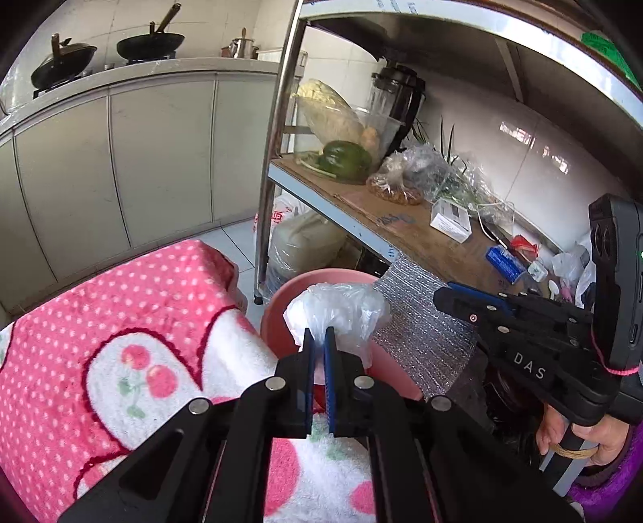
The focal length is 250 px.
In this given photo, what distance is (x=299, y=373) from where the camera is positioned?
8.6 cm

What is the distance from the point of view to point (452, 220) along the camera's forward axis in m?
0.37

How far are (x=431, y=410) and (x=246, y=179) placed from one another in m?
1.13

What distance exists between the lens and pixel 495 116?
0.42 metres

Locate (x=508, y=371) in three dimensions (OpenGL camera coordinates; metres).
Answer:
(0.091, -0.047, -0.087)

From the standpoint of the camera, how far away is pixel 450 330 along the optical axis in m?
0.17

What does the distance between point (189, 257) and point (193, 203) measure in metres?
0.80

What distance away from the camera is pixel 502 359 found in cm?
9.2

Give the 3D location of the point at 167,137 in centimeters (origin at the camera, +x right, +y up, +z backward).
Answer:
(-53.7, 47.8, -65.9)

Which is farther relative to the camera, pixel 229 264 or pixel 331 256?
pixel 331 256

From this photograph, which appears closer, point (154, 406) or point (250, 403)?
point (250, 403)

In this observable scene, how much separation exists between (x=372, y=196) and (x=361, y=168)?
6.6cm

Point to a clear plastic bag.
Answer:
[342, 310]

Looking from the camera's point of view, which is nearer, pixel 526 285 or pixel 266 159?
pixel 526 285

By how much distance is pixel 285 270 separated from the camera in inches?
24.67

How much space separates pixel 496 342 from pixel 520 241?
0.50 metres

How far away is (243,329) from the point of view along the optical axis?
214 mm

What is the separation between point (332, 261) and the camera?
27.49 inches
